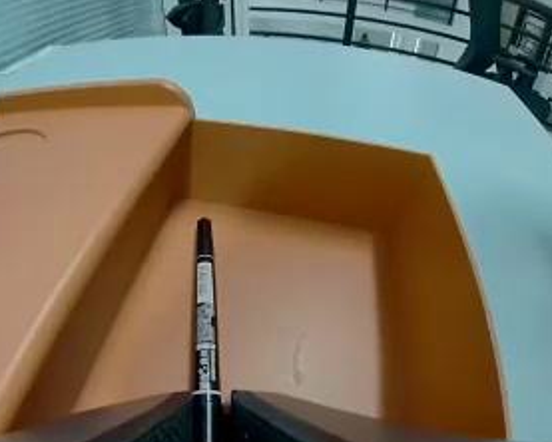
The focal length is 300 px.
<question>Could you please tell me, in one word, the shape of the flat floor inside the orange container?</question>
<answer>Rectangular</answer>
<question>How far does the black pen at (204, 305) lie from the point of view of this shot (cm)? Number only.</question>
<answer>12.5</answer>
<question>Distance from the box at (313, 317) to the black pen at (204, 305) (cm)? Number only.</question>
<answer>5.2</answer>
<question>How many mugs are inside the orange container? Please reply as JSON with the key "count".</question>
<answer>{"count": 0}</answer>
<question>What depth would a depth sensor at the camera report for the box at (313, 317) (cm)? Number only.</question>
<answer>14.0</answer>
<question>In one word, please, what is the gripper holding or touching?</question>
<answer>Pen</answer>
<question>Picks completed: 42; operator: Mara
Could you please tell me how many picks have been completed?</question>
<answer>42 picks</answer>
